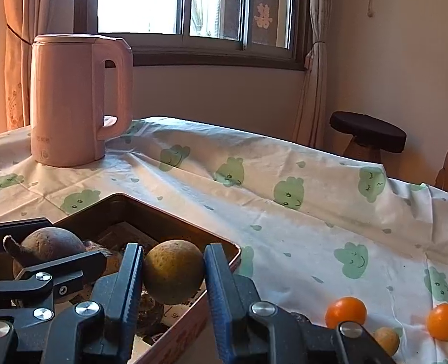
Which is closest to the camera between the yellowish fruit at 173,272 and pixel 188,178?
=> yellowish fruit at 173,272
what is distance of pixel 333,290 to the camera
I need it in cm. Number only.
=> 26.6
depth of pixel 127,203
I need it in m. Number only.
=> 0.296
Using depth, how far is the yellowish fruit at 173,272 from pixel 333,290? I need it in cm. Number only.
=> 21.8
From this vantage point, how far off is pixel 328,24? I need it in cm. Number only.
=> 203.7
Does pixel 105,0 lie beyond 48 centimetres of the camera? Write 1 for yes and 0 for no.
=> 1
